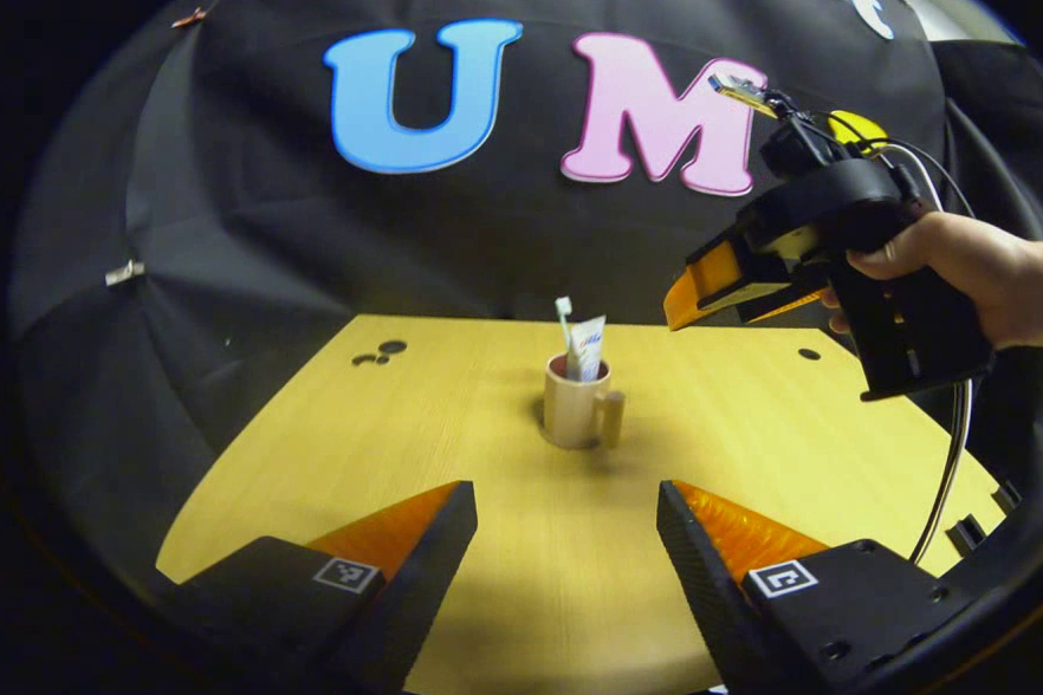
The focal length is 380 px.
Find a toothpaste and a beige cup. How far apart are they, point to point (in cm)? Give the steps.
Toothpaste: pixel (585, 352), depth ~ 41.0 cm
Beige cup: pixel (580, 411), depth ~ 42.2 cm
Gap in the image plane ~ 7.9 cm
Depth gap = 42.2 - 41.0 = 1.2 cm
Straight-line distance = sqrt(gap in the image plane**2 + depth gap**2) = sqrt(7.9**2 + 1.2**2) = 8.0 cm
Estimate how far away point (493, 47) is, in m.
0.431
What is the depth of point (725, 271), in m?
0.198
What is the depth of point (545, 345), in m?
0.676
